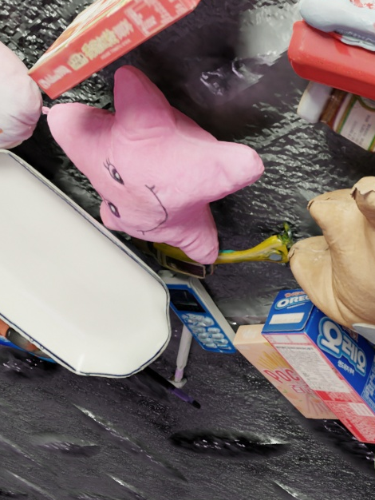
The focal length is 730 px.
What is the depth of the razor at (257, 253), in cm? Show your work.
Edge pixels: (161, 254), (291, 235)
Real span across the view ≈ 11.6 cm
Span in the image = √((291 − 161)² + (254 − 235)²) = 131 px
Distance from the camera = focal length × real span / span in the image = 730 × 11.6 / 131 = 64.6 cm
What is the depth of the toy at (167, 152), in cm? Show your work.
Edge pixels: (43, 109), (216, 229)
Real span across the view ≈ 16.9 cm
Span in the image = √((216 − 43)² + (229 − 109)²) = 211 px
Distance from the camera = focal length × real span / span in the image = 730 × 16.9 / 211 = 58.5 cm
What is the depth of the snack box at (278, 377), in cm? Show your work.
Edge pixels: (241, 325), (316, 418)
Real span across the view ≈ 13.2 cm
Span in the image = √((316 − 241)² + (418 − 325)²) = 119 px
Distance from the camera = focal length × real span / span in the image = 730 × 13.2 / 119 = 81.0 cm
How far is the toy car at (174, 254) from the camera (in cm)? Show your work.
Edge pixels: (130, 240), (211, 274)
Real span across the view ≈ 8.4 cm
Span in the image = √((211 − 130)² + (274 − 240)²) = 88 px
Distance from the camera = focal length × real span / span in the image = 730 × 8.4 / 88 = 69.7 cm
